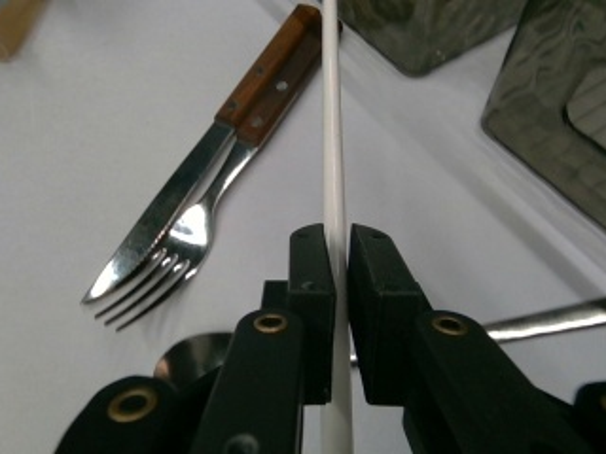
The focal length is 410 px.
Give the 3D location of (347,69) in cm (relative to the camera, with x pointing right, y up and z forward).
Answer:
(2.5, 8.8, 23.0)

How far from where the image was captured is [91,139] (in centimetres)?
21.9

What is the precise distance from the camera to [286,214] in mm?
187

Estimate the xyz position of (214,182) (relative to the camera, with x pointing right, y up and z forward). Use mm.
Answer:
(-41, 21, 192)

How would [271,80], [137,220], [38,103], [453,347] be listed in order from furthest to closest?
[38,103] → [271,80] → [137,220] → [453,347]

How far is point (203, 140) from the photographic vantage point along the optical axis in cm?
20.4

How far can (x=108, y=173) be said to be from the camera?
8.13 inches

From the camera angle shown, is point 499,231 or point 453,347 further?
point 499,231

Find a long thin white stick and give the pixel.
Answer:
(330,142)

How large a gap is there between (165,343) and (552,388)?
0.468 feet

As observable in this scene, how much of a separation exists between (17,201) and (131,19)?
0.145 meters

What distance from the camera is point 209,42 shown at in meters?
0.251

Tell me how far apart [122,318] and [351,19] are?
203mm

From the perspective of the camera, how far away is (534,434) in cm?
4.7

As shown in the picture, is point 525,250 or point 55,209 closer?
point 525,250

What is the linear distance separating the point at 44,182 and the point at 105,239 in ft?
0.177

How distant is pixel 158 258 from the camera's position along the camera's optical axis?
17.7 cm

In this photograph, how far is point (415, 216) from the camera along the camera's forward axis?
0.596ft
